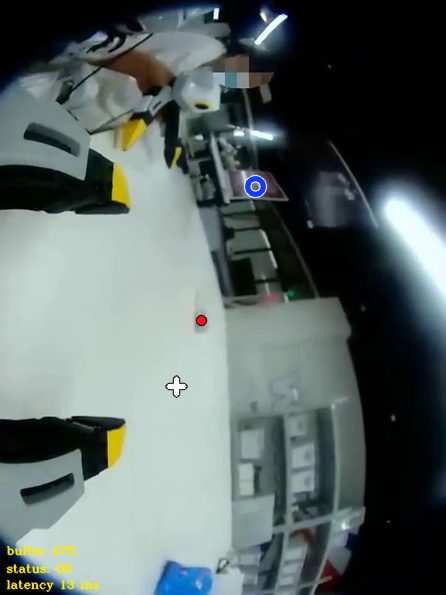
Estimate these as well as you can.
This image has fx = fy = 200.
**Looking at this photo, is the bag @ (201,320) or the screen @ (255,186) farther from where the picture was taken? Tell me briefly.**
The screen, I'd say.

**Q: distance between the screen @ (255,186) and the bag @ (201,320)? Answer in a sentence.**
The distance is about 62.8 centimeters.

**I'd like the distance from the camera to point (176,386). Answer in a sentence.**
That's 33.2 centimeters.

